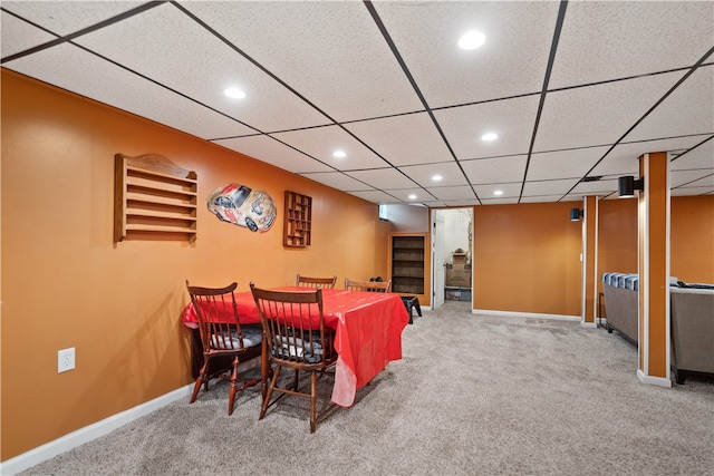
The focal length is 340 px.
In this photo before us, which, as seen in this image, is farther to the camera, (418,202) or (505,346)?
(418,202)

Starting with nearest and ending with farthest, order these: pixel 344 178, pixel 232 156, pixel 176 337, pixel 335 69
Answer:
pixel 335 69 → pixel 176 337 → pixel 232 156 → pixel 344 178

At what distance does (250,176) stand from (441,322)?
13.0 feet

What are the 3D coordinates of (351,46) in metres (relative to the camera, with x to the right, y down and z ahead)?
(-0.02, -0.85, 1.51)

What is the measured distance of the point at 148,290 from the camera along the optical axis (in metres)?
2.47

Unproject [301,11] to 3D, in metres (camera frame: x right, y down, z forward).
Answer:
(-0.21, -0.86, 1.28)

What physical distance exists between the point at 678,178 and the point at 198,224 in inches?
217

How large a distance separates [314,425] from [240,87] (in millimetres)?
2125

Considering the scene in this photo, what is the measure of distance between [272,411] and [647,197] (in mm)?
3732

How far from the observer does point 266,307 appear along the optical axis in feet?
8.26

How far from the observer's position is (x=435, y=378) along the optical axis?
319 cm

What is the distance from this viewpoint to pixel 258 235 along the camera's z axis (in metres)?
3.49

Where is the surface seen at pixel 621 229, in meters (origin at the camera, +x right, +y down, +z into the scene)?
(4.54, -0.15, 5.81)

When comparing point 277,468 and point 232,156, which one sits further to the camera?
point 232,156

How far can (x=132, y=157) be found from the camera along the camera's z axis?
2328 millimetres

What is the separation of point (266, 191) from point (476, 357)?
9.79 ft

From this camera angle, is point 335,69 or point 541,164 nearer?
point 335,69

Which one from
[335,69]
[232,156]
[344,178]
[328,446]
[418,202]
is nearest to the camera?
[335,69]

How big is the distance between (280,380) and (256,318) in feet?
2.90

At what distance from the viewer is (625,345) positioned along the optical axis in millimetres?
4375

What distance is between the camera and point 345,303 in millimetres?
2705

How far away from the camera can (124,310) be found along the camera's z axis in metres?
2.32

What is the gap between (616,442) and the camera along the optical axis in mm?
2131
